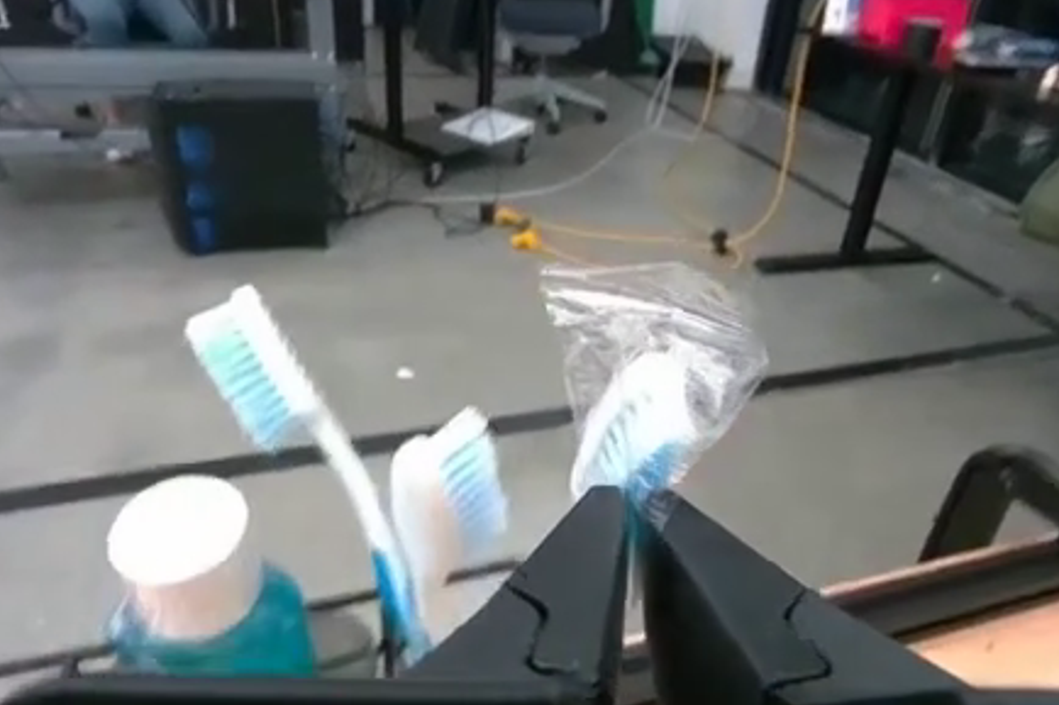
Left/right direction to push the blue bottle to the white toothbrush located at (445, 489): right.
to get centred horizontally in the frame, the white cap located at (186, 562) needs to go right.
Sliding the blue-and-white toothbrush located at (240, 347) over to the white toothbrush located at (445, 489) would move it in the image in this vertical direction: down.
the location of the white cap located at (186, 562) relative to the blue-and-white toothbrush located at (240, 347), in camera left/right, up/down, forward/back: 0 mm to the left, 38 mm down and 24 mm back
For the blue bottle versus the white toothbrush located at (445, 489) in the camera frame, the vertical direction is down.
